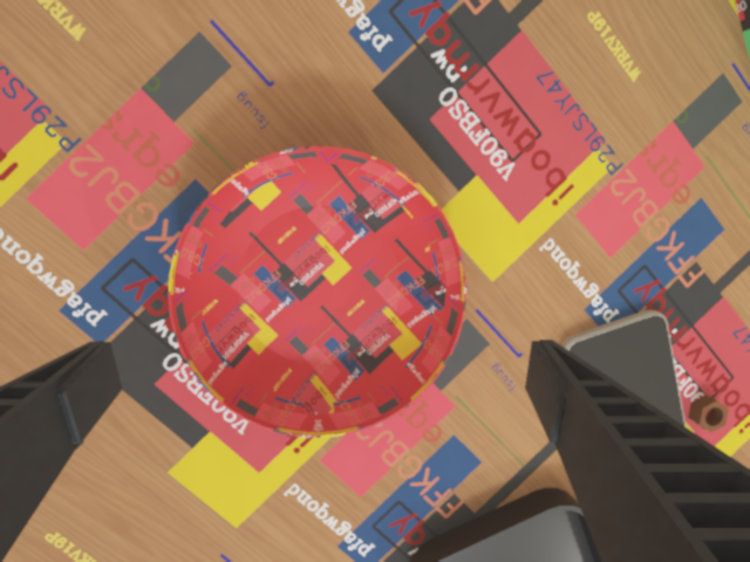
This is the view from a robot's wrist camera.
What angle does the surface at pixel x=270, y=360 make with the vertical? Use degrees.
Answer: 54°
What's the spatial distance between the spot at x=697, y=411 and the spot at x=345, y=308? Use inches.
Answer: 9.4 in
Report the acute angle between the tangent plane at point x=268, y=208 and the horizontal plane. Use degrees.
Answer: 37°
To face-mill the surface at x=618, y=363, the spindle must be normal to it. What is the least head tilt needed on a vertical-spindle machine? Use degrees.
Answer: 0°
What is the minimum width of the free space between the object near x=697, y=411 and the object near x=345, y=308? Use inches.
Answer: 7.3 in
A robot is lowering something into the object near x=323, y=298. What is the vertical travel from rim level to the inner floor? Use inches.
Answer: 1.3 in
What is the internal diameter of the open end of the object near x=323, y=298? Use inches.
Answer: 5.6 in
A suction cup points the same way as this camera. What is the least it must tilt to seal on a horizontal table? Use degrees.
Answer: 12°
